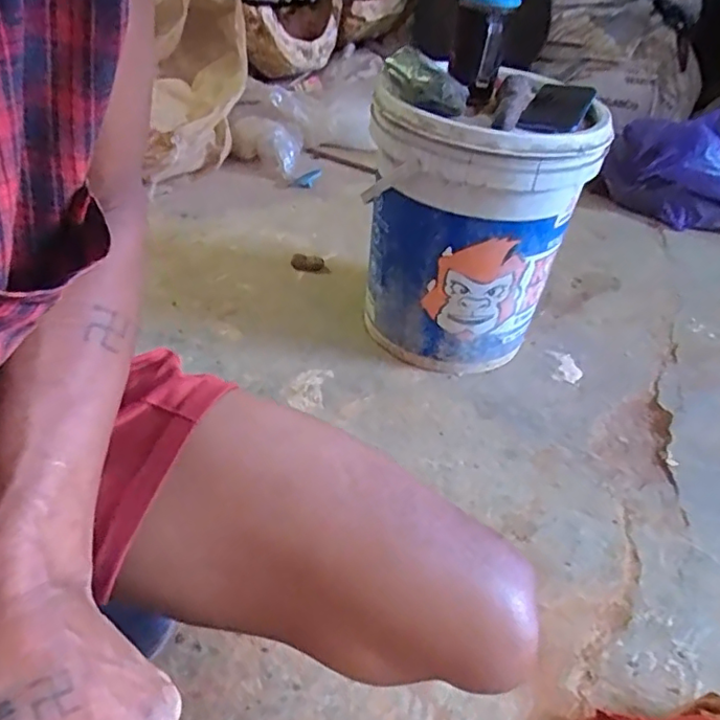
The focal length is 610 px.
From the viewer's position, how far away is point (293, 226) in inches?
49.28

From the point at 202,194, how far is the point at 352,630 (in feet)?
3.77

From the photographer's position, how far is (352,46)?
5.567 ft

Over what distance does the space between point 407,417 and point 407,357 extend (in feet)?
0.43

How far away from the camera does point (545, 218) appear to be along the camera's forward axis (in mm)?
791

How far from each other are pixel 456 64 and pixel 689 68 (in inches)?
47.22

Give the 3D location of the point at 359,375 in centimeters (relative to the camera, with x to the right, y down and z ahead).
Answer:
(-0.1, 2.2, 90.1)

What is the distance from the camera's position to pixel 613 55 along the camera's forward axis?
1529 millimetres

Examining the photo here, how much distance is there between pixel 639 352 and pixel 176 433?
84.9 centimetres

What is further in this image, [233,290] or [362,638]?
[233,290]

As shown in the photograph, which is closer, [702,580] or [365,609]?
[365,609]

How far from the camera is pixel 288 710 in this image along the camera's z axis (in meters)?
0.55

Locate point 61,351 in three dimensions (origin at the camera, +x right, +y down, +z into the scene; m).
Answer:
(-0.165, -0.005, 0.338)

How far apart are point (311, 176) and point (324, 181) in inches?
3.75

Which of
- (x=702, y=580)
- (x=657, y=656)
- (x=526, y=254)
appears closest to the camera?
(x=657, y=656)

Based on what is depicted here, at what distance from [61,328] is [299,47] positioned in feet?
4.75

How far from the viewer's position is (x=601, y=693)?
59.0cm

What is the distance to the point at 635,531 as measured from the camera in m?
0.74

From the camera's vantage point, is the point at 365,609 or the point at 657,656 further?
the point at 657,656

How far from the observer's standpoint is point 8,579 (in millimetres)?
281

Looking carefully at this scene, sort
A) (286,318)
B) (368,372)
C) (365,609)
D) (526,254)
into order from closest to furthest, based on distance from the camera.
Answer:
(365,609) → (526,254) → (368,372) → (286,318)

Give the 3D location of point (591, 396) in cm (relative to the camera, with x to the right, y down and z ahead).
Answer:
(35.4, 5.5, 93.5)

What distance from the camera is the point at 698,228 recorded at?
4.283 feet
